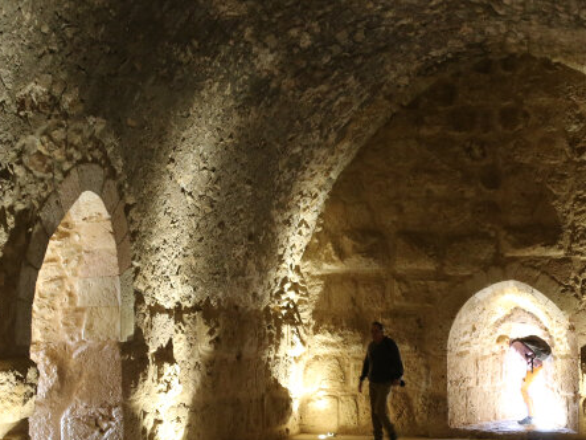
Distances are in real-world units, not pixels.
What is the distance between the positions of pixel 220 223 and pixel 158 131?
1320 millimetres

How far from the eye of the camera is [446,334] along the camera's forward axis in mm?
8922

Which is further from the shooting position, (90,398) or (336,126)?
(336,126)

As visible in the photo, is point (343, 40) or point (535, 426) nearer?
point (343, 40)

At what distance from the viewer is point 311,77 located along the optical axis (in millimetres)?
7494

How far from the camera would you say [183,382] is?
7.01 metres

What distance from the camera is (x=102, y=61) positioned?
18.0 ft

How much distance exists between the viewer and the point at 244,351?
26.6 feet

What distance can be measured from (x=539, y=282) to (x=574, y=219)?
2.21 ft

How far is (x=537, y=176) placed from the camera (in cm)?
881

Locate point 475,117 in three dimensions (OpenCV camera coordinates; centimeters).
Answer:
(174, -98, 898)

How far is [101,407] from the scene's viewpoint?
624 cm

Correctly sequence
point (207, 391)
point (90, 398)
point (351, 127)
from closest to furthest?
1. point (90, 398)
2. point (207, 391)
3. point (351, 127)

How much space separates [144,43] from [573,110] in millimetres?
4622

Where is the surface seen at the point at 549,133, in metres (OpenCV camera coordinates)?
(2.40, -0.81, 8.79)

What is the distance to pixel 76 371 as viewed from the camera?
633 centimetres

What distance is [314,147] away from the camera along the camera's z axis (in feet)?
28.1

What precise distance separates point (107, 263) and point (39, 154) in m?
1.17

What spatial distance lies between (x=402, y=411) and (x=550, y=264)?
1989 mm

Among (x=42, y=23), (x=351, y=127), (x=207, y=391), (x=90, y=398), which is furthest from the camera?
(x=351, y=127)

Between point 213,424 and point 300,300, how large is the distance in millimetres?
2079

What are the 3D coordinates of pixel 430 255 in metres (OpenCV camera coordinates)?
(1.31, 0.33, 8.99)
